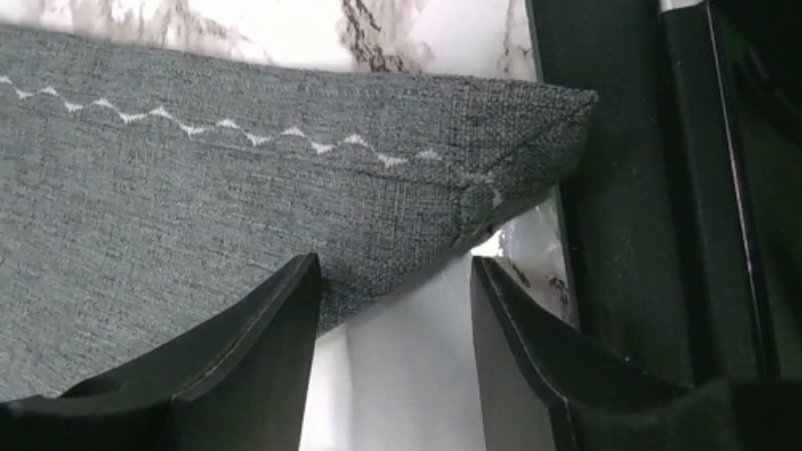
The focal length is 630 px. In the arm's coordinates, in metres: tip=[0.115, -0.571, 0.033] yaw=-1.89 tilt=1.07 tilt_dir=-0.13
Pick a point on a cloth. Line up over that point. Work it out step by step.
Cloth: pixel (103, 192)
Where the gripper would land: (405, 273)
Offset right in the picture: about -0.099 m
Offset up in the picture: about 0.026 m
Picture right, in the arm's axes = (cos(yaw), sin(yaw)) = (cos(-1.89), sin(-1.89)) = (-0.314, -0.949)
Picture up, in the arm's axes = (-sin(yaw), cos(yaw)) = (0.949, -0.314)
Move = offset right * picture right + offset up * picture up = -0.099 * (-0.314, -0.949) + 0.026 * (0.949, -0.314) = (0.056, 0.086) m
Target = tip + move = (0.115, -0.571) + (0.056, 0.086) = (0.171, -0.485) m
Distance to move = sqrt(0.056^2 + 0.086^2) = 0.103 m
Already lined up (within 0.02 m)? 0.103 >= 0.02, so no
